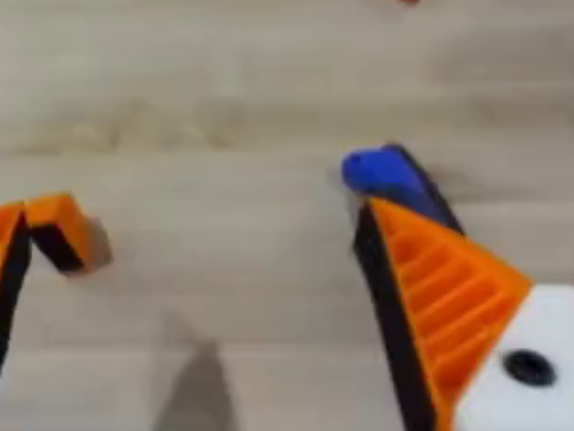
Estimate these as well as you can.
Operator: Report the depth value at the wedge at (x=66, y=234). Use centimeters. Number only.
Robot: 37.6
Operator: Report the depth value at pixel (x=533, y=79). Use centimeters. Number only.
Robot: 50.0
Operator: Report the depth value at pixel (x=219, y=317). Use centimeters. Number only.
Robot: 42.2
